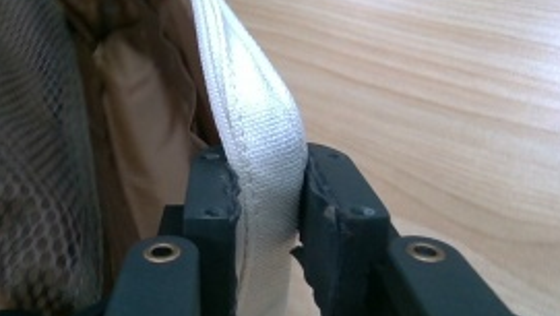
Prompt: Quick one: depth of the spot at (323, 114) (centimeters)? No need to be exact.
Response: 22 centimeters.

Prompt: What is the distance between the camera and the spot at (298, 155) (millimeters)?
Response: 95 millimeters.

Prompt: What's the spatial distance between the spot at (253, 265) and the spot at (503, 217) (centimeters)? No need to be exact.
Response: 12 centimeters.

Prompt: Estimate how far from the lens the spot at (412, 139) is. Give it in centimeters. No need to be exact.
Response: 20 centimeters.

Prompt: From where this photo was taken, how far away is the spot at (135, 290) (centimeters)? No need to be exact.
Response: 6 centimeters.

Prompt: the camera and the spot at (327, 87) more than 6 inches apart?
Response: Yes.

